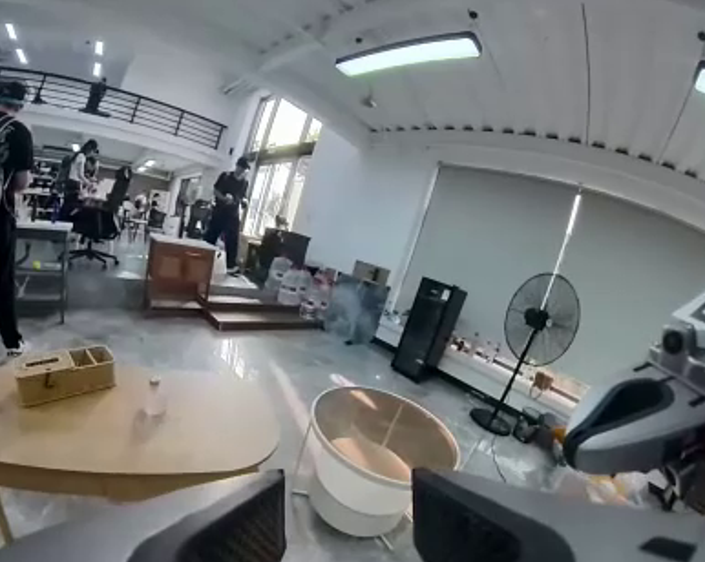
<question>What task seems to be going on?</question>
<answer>The task isn't clear, as the gripper is open and holding nothing near a table and a round basket.</answer>
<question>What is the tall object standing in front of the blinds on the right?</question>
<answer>A black pedestal fan</answer>
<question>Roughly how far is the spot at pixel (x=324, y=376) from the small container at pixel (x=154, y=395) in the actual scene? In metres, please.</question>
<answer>1.72</answer>
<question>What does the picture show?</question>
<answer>A gripper's view of a large bright workspace with a wooden table, a round white basket, a standing fan, window blinds and several people in the background.</answer>
